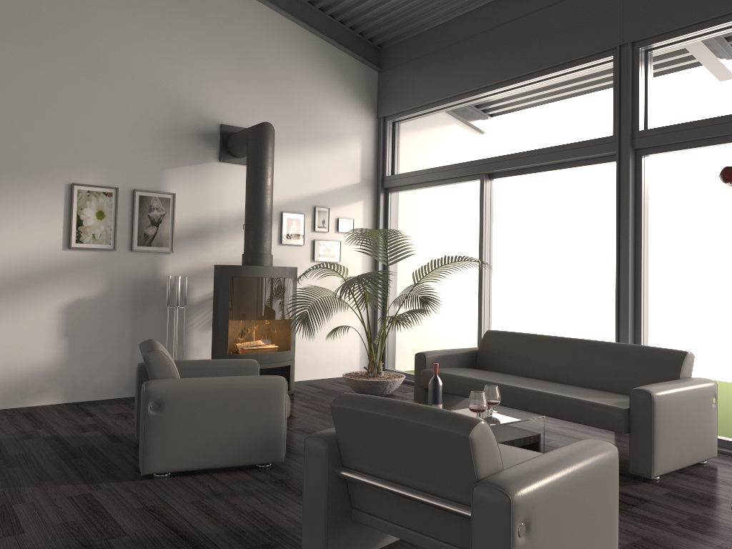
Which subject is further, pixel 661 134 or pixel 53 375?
pixel 53 375

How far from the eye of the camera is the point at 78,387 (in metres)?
5.59

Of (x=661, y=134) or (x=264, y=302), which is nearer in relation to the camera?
(x=661, y=134)

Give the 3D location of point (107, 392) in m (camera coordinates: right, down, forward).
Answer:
(-2.34, 1.29, 5.73)

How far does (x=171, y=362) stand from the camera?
12.3 feet

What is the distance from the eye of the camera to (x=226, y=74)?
21.3 ft

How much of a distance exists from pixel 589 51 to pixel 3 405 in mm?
5705

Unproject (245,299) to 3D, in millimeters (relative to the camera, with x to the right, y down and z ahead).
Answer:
(-1104, 451, 5805)

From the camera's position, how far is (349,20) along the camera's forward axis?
23.6 ft

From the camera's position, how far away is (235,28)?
656 cm

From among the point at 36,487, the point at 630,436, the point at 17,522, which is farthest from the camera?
the point at 630,436

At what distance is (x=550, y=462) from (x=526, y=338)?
3177 millimetres

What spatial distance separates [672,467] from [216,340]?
12.4 ft

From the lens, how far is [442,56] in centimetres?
678

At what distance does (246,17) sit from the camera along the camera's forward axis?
6.65 metres

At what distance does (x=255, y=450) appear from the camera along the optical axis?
3745 millimetres

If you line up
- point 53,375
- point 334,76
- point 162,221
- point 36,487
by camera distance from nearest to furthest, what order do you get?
1. point 36,487
2. point 53,375
3. point 162,221
4. point 334,76

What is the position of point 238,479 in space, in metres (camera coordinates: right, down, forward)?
(-0.72, 1.30, 3.59)

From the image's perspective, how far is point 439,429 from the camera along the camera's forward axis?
81.6 inches

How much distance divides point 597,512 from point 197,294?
4715mm

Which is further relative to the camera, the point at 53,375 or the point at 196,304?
the point at 196,304

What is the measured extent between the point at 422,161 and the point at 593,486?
20.1ft

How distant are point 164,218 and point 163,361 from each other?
8.67 ft
